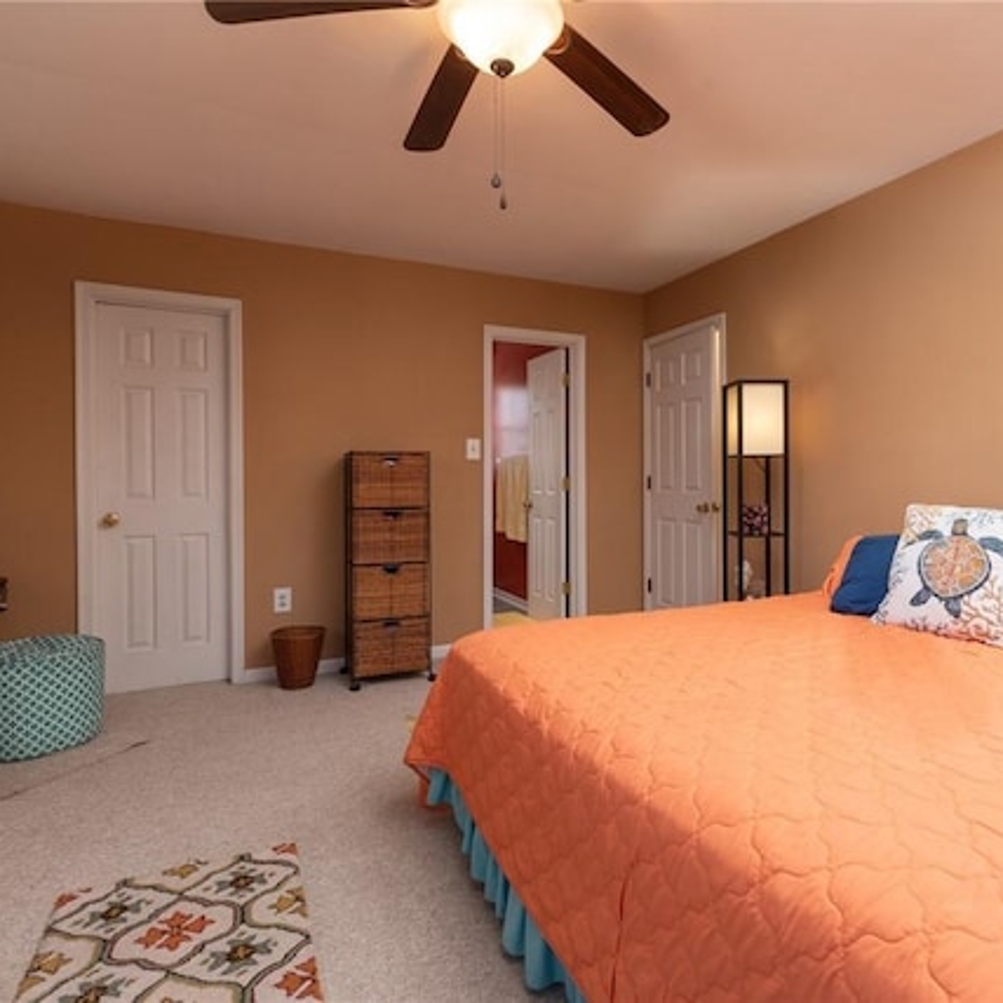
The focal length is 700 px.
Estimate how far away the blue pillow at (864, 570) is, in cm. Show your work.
Edge pixels: (872, 534), (853, 615)
Physical size: about 28.5 cm
Size in pixels = sqrt((872 - 853)^2 + (615 - 534)^2) = 83 px
Depth = focal length * physical size / size in pixels = 700 * 28.5 / 83 = 240.4 cm
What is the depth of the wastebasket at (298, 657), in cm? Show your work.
Edge pixels: (298, 624), (298, 690)
Physical size: about 33.3 cm
Size in pixels = 690 - 624 = 66 px
Depth = focal length * physical size / size in pixels = 700 * 33.3 / 66 = 353.2 cm
